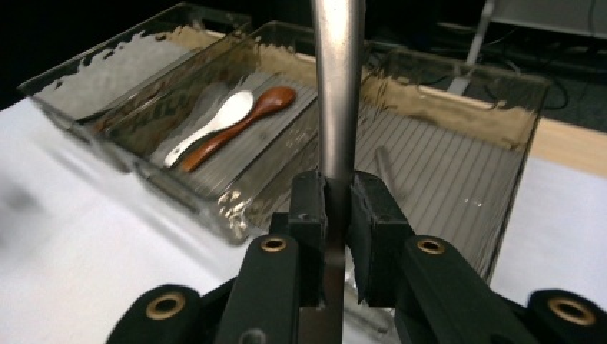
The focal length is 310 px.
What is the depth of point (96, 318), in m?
0.258
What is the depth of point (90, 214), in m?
0.330
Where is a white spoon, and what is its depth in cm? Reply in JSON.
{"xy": [236, 106], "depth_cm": 39.3}
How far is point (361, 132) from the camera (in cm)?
36.1
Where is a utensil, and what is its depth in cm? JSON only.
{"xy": [277, 98], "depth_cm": 40.5}
